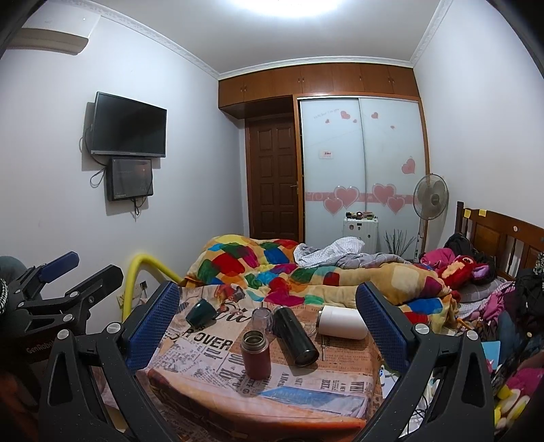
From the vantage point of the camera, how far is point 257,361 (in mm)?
368

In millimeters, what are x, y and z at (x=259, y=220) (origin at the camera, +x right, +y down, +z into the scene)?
(-96, -76, 3306)

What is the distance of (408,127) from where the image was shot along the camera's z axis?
5.883 feet

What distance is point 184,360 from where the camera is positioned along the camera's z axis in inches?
17.49

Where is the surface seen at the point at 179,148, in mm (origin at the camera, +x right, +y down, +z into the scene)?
(-844, -751, 1859)

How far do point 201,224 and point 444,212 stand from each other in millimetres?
2596

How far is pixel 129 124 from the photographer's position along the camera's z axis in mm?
1172

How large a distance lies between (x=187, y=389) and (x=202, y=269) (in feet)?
2.539

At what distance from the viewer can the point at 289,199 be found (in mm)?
3077

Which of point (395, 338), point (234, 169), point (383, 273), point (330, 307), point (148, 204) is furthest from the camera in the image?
point (234, 169)

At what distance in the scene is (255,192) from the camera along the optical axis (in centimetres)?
323.6

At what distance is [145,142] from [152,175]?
278mm

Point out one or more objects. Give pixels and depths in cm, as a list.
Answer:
- dark green cup (201, 313): 58.4 cm

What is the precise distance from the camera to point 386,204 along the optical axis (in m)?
2.066

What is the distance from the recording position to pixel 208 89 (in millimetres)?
2194

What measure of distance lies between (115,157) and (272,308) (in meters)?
1.356

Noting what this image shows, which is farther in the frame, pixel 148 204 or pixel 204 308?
pixel 148 204
